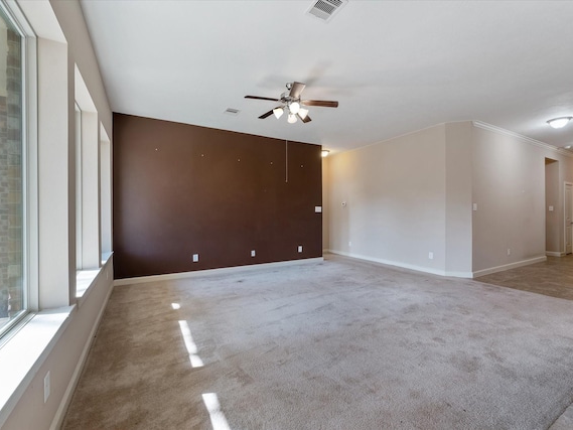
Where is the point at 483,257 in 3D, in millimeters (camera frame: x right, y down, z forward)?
(3599, 773, 5057)

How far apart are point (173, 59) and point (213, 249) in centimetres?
325

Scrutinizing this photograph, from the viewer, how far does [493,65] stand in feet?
9.82

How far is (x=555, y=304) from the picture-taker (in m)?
3.44

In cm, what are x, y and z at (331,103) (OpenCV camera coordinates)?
(54, -132, 331)

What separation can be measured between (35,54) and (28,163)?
70cm

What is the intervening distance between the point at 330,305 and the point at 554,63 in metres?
3.63

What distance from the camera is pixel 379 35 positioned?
251 centimetres

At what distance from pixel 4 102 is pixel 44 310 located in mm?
1221

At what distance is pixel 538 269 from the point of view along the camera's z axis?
5440 millimetres

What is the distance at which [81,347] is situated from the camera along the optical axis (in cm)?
216

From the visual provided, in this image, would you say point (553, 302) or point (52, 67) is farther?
point (553, 302)

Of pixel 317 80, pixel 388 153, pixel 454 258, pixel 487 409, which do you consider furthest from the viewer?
pixel 388 153

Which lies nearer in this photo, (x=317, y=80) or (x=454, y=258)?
(x=317, y=80)

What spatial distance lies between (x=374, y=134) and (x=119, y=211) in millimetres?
4904

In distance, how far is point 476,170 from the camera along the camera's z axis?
4948 mm

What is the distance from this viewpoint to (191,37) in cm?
259

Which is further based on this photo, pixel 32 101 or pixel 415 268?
pixel 415 268

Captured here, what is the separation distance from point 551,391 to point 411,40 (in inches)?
115

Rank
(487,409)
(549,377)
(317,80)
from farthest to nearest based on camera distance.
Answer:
1. (317,80)
2. (549,377)
3. (487,409)

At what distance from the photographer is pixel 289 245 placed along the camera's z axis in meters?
6.23

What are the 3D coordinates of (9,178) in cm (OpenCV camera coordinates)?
(-152, -20, 157)

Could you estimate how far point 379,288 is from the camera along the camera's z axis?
4242 millimetres
